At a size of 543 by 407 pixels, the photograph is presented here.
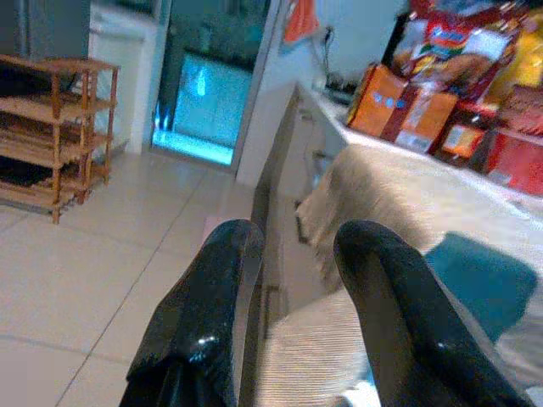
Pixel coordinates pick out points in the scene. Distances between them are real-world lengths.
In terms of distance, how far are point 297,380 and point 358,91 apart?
0.571 metres

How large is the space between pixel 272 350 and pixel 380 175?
0.774 ft

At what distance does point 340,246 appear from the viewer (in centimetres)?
9.9

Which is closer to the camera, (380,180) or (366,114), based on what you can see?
(380,180)

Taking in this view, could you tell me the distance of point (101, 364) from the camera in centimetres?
92.3

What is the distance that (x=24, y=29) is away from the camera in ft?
3.553

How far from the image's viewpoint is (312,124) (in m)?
1.014

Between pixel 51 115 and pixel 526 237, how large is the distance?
55.47 inches

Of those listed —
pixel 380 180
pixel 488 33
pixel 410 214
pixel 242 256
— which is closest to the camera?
pixel 242 256

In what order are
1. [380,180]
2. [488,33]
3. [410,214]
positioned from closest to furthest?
[410,214] < [380,180] < [488,33]

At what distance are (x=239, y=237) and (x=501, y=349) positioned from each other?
297 millimetres

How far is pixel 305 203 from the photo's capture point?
58.4 centimetres

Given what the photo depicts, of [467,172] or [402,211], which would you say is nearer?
[402,211]

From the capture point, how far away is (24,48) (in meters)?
1.114

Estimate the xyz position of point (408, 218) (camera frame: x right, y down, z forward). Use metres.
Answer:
(0.114, 0.012, 0.297)

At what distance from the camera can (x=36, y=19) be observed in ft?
3.647

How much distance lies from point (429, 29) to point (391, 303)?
26.33 inches

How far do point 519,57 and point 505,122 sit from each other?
124 mm

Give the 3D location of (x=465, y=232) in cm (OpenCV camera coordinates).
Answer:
(15.4, 2.3, 28.1)

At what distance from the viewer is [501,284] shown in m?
0.259

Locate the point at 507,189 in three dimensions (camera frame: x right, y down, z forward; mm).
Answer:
(387, -26, 576)

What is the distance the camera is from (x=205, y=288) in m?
0.065

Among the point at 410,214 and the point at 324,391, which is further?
the point at 410,214
